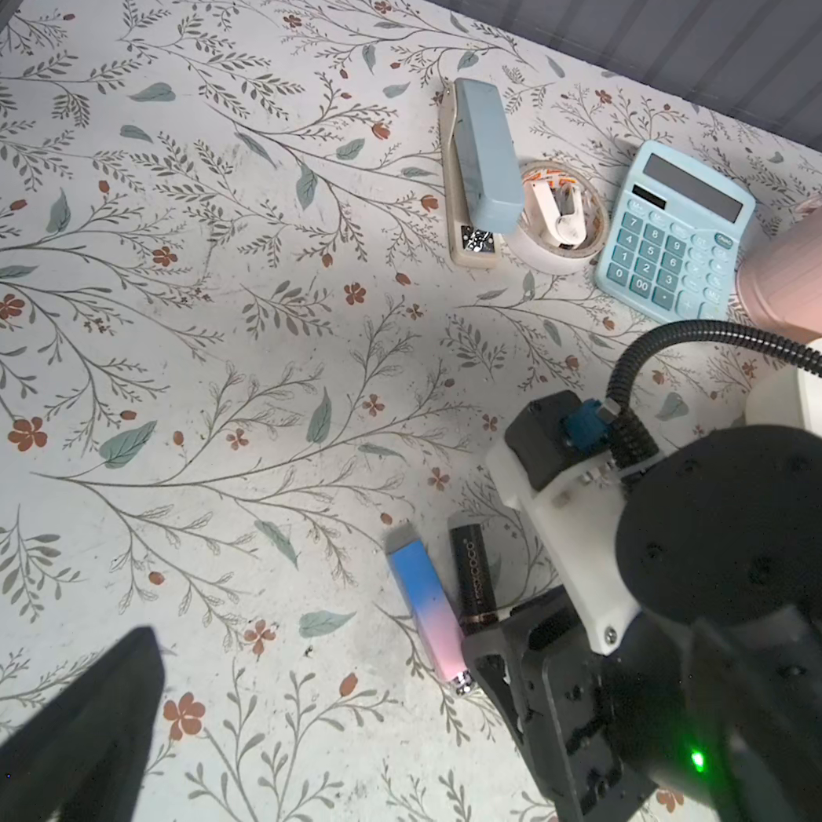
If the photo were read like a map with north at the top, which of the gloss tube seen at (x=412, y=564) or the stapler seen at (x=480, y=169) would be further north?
The stapler

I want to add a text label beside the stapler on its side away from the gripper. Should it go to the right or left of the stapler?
Right

